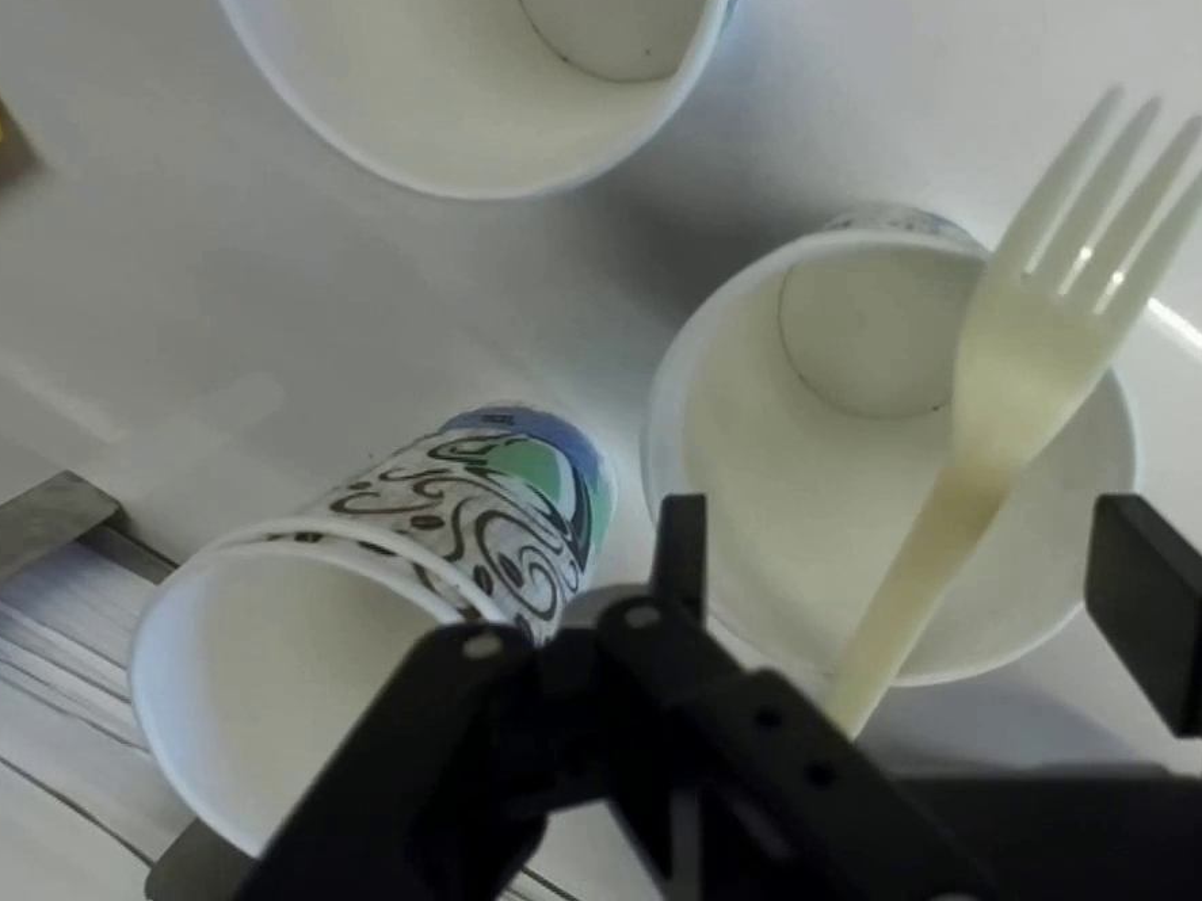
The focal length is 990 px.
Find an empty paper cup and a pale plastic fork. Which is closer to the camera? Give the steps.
Empty paper cup: pixel (419, 76), depth ≈ 19.4 cm
Pale plastic fork: pixel (1014, 385), depth ≈ 15.6 cm
Depths: 15.6 < 19.4
Closer to the camera: pale plastic fork
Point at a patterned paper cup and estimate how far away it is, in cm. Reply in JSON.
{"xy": [786, 522], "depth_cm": 22.1}
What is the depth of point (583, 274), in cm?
29.2
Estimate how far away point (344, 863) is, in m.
0.082
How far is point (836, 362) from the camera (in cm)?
28.3
